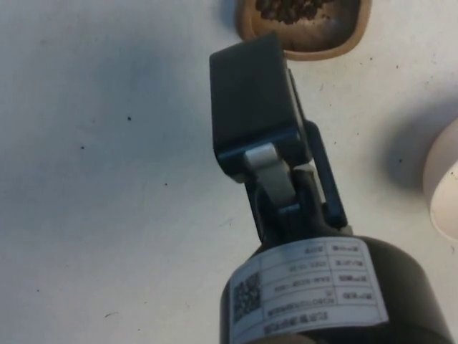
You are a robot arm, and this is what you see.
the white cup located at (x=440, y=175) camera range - 29.1 centimeters
